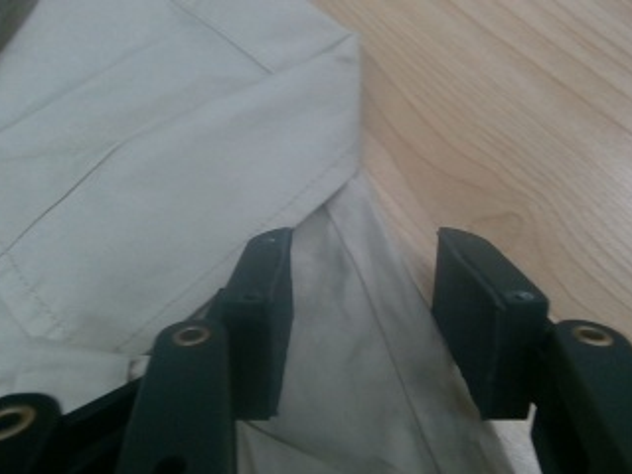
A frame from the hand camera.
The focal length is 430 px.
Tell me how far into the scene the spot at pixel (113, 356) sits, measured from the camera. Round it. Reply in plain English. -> Somewhere near 9 centimeters.
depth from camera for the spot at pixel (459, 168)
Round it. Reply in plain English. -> About 13 centimeters.
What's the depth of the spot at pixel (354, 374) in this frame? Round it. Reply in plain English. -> I'd estimate 8 centimeters.
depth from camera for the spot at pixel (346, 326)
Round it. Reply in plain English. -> 9 centimeters.
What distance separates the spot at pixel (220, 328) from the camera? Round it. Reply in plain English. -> 7 centimeters from the camera.
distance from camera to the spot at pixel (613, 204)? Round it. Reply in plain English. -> It's 12 centimeters away.
